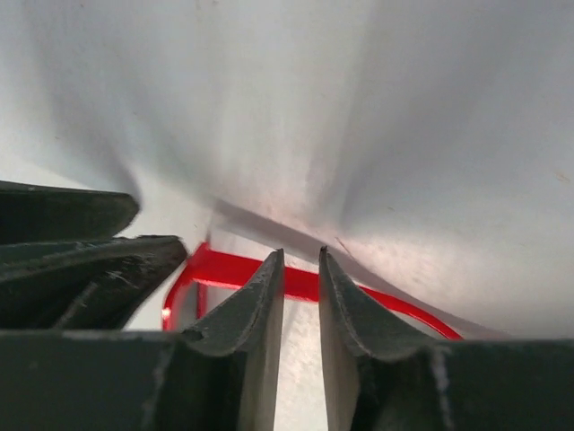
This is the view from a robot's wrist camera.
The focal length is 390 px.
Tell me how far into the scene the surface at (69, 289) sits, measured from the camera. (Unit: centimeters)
Roughly 13.0 centimeters.
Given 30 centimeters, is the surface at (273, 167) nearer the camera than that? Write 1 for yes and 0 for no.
1
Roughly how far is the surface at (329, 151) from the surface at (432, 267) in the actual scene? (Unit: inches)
Roughly 2.4 inches.
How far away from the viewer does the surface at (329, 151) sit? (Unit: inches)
Roughly 5.6 inches.
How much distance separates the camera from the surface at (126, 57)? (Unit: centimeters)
Roughly 15.6 centimeters.
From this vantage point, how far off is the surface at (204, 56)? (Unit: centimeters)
Roughly 14.3 centimeters.
